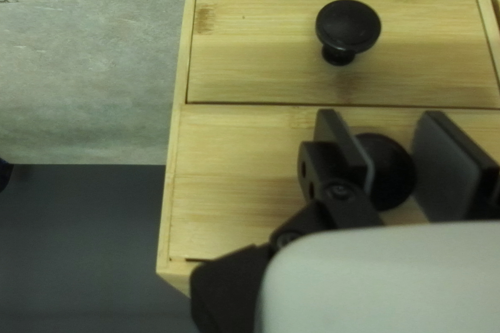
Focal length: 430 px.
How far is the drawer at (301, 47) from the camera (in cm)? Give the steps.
Actual size: about 15.4 cm
Opposite edges: (190, 45), (490, 51)
Size in the image = sqrt((490 - 190)^2 + (51 - 45)^2) = 300 px
Distance = focal length * actual size / size in the image = 430 * 15.4 / 300 = 22.1 cm
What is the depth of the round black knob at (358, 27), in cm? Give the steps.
Actual size: about 2.9 cm
Opposite edges: (319, 38), (380, 22)
Size in the image = sqrt((380 - 319)^2 + (38 - 22)^2) = 63 px
Distance = focal length * actual size / size in the image = 430 * 2.9 / 63 = 19.8 cm
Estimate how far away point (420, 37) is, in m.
0.226
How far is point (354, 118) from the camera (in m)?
0.204
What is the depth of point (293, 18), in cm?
23.8
